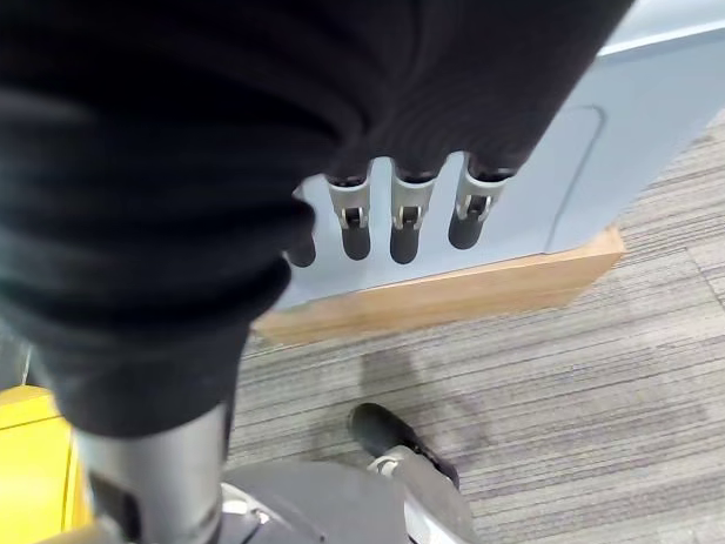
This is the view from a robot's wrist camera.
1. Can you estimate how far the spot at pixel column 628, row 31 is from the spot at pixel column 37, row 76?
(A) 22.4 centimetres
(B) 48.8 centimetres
(A)
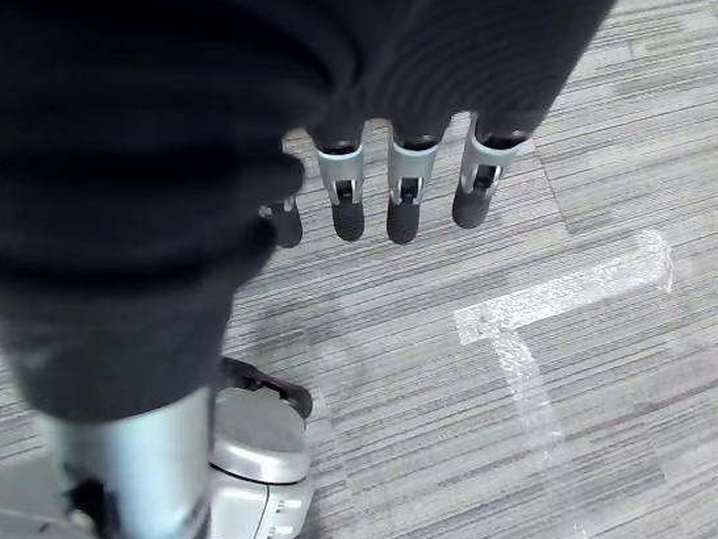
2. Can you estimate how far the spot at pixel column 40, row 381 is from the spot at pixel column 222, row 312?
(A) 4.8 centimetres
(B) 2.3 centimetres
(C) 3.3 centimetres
(C)
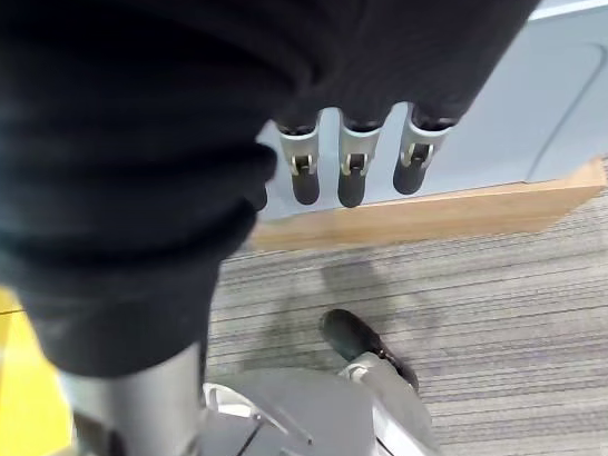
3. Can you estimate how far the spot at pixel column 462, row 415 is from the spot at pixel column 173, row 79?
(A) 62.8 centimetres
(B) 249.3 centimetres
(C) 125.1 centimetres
(A)
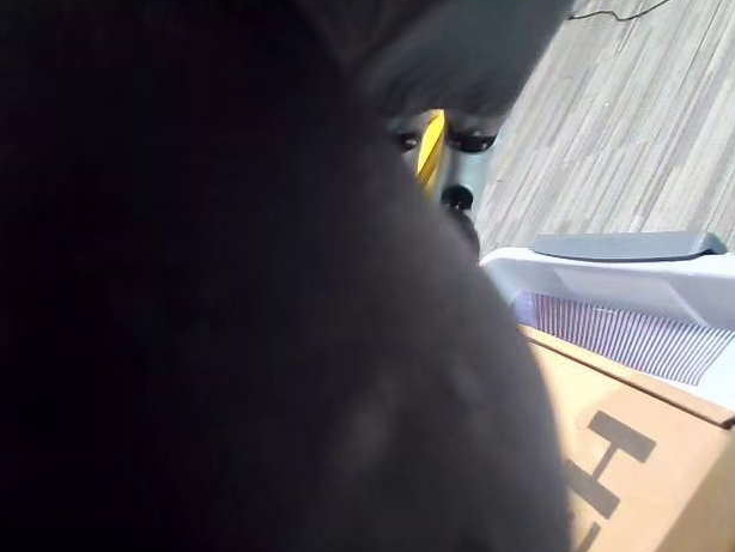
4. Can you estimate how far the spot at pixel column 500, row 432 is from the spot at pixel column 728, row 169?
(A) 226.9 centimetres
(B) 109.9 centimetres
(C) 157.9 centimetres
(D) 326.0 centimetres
(B)
